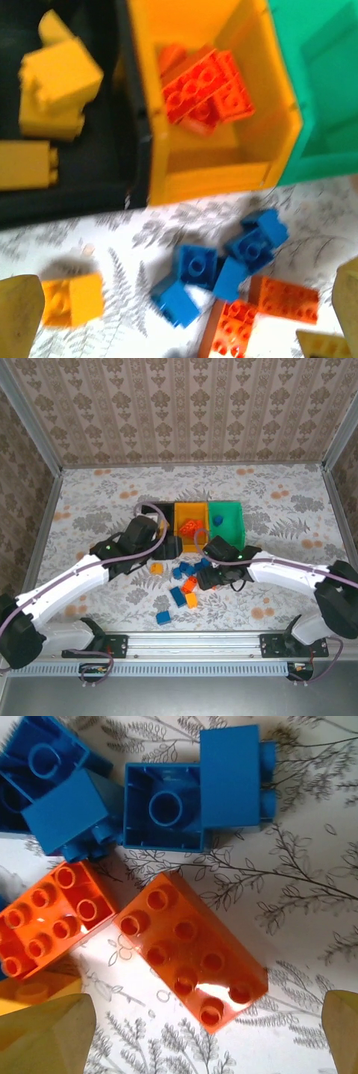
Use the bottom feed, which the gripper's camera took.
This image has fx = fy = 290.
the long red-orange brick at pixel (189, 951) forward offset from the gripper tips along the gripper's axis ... 2.5 centimetres
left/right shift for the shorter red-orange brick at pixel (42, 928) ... 7.3 centimetres left
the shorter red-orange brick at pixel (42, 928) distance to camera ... 12.8 centimetres
